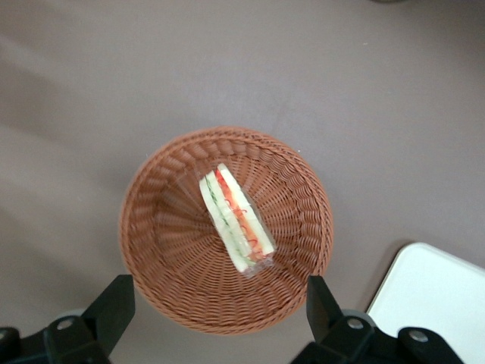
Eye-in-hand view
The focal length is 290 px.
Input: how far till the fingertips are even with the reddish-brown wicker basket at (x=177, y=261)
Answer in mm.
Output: approx. 271 mm
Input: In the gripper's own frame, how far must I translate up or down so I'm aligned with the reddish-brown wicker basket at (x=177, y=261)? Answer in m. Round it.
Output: 0.11 m down
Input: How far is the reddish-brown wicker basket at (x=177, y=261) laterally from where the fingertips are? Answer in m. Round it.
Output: 0.09 m to the left
